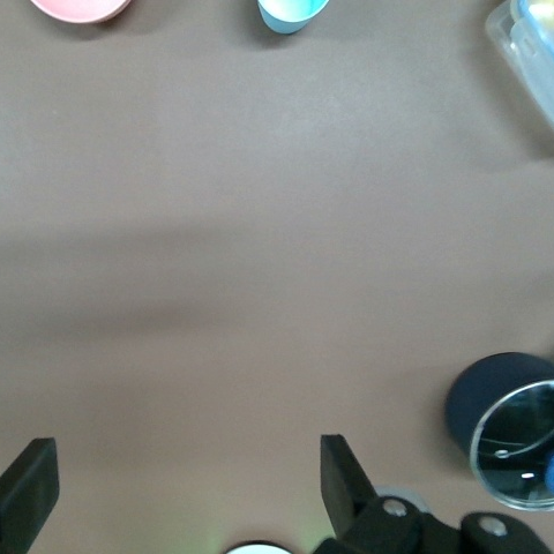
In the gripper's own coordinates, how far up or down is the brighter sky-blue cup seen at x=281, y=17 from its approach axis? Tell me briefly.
Move the gripper 283mm up.

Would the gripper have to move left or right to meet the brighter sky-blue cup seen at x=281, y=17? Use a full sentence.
From the hand's current position, the brighter sky-blue cup seen at x=281, y=17 is to the right.

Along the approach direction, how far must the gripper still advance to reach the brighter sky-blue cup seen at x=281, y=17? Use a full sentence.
Depth-wise, along the approach, the brighter sky-blue cup seen at x=281, y=17 lies in front of the fingers by 306mm.

